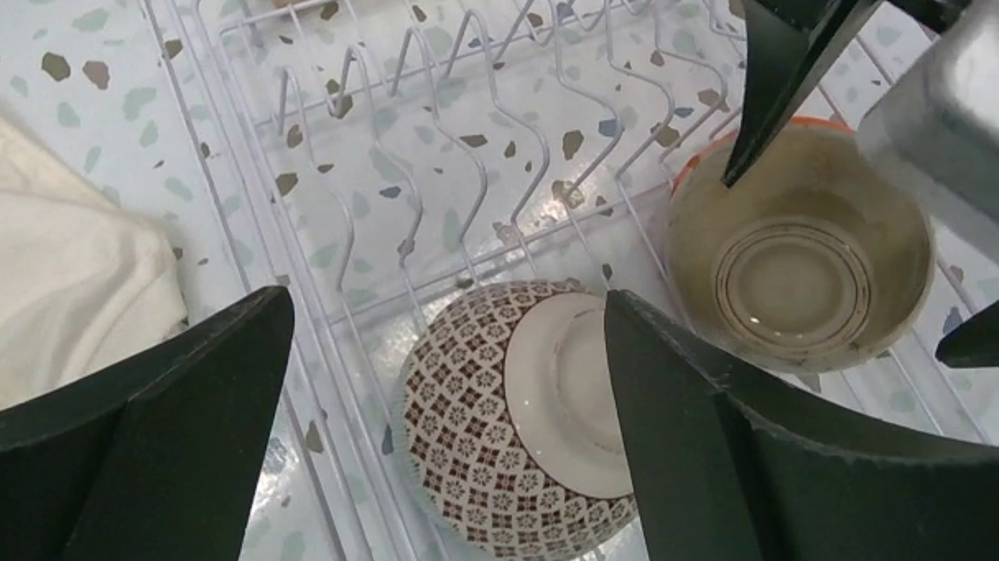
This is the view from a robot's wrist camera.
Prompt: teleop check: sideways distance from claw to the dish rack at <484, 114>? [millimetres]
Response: 11mm to the right.

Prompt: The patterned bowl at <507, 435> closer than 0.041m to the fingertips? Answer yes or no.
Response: No.

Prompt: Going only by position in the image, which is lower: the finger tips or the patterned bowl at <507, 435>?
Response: The patterned bowl at <507, 435>.

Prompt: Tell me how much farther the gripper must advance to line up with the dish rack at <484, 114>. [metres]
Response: 0.200m.

